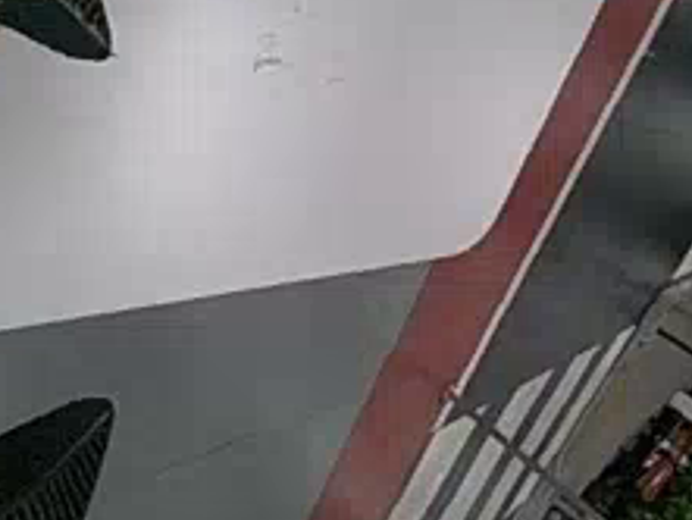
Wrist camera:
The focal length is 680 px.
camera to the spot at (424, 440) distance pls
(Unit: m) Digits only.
3.61
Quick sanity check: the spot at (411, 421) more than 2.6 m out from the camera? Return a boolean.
True
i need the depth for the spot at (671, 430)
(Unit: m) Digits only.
11.80
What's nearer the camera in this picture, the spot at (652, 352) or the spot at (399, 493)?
spot at (399, 493)
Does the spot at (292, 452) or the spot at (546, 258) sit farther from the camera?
spot at (546, 258)
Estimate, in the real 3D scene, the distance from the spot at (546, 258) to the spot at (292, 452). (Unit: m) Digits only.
1.64
